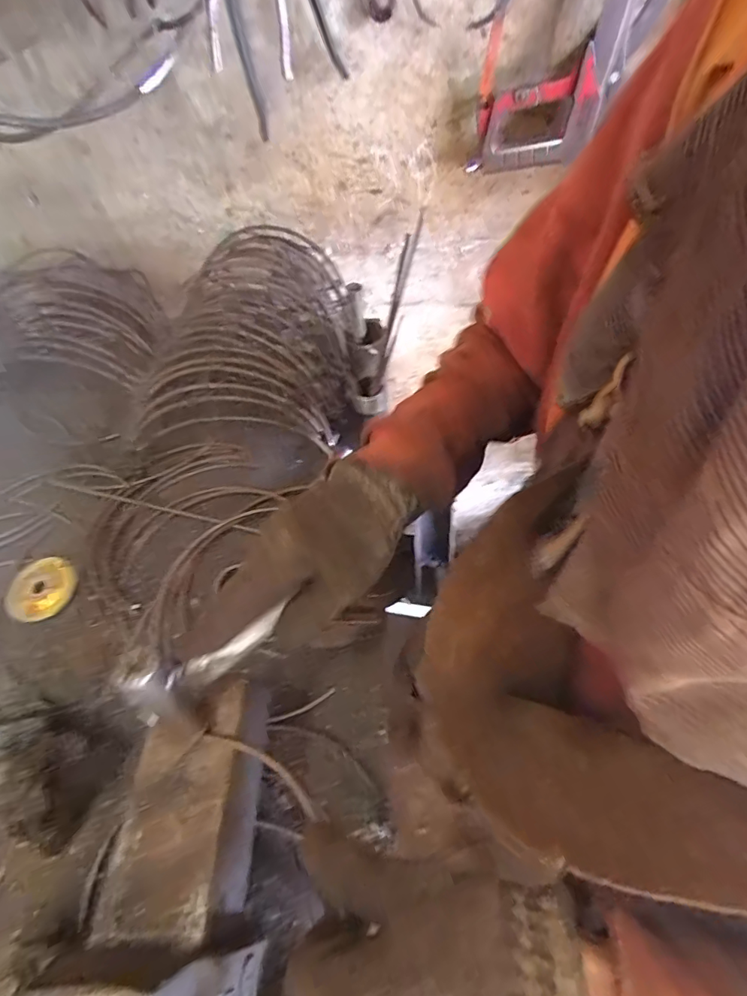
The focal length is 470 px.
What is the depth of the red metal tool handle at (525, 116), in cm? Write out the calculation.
Opposite edges: (467, 165), (599, 91)
Physical span ~ 18.7 cm
Apparent span = sqrt((599 - 467)**2 + (165 - 91)**2) = 151 px
Depth = focal length * physical span / apparent span = 470 * 18.7 / 151 = 58.2 cm
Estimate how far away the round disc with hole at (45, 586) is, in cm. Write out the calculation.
Opposite edges: (7, 590), (76, 590)
Physical span ~ 7.8 cm
Apparent span = 76 - 7 = 69 px
Depth = focal length * physical span / apparent span = 470 * 7.8 / 69 = 53.1 cm
